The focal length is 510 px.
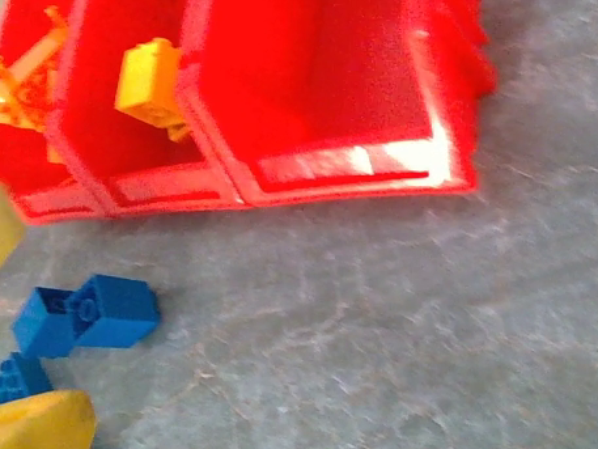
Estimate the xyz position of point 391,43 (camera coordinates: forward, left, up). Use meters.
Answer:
(0.267, -0.049, 0.096)

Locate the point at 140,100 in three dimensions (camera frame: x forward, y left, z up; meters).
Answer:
(0.301, 0.090, 0.071)

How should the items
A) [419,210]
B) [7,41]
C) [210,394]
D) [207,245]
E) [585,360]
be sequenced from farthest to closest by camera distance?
[7,41], [207,245], [210,394], [419,210], [585,360]

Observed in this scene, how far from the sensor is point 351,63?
0.28 m

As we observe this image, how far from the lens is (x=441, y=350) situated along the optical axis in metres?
0.22

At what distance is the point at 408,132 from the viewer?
198 millimetres

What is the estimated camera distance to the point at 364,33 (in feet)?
0.92

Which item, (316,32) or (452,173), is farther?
(316,32)

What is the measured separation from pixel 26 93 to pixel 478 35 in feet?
0.98

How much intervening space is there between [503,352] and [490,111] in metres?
0.11

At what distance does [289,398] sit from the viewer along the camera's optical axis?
10.30 inches

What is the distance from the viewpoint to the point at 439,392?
0.21m

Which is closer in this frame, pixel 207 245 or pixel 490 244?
pixel 490 244

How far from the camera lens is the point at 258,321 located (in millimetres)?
287

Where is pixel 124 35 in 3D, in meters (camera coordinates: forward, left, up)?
(0.344, 0.113, 0.123)

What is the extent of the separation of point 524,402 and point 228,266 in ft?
0.60

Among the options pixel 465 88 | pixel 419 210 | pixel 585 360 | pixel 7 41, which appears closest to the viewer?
pixel 585 360

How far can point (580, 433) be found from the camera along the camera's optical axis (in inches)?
6.96

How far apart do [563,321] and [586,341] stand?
0.01 metres

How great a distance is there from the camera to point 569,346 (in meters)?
0.18

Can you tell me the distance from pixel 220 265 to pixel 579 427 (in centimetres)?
21.0

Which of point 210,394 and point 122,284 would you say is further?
point 122,284

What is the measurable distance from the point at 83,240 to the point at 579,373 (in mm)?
366
